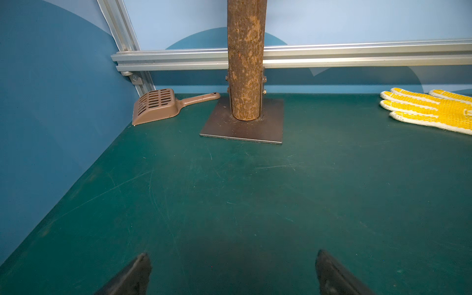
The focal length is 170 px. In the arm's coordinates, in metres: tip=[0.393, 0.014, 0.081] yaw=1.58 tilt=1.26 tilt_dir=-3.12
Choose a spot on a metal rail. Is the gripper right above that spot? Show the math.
Metal rail: pixel (315, 55)
Spot straight below the gripper: (239, 278)
Gap right in the image: about 0.161 m
Gap up in the image: about 0.319 m
Image right, in the arm's axes = (cos(yaw), sin(yaw)) = (cos(1.58), sin(1.58)) = (-0.009, 1.000)
Image up, in the arm's axes = (-sin(yaw), cos(yaw)) = (-1.000, -0.009)
Move = gap right * image right + gap up * image up = 0.161 * (-0.009, 1.000) + 0.319 * (-1.000, -0.009) = (-0.320, 0.158) m
New position = tip + move = (0.393, 0.014) + (-0.320, 0.158) = (0.073, 0.172) m
Distance to move = sqrt((-0.320)^2 + 0.158^2) = 0.357 m
Lined up (within 0.02 m)? 0.357 >= 0.02, so no
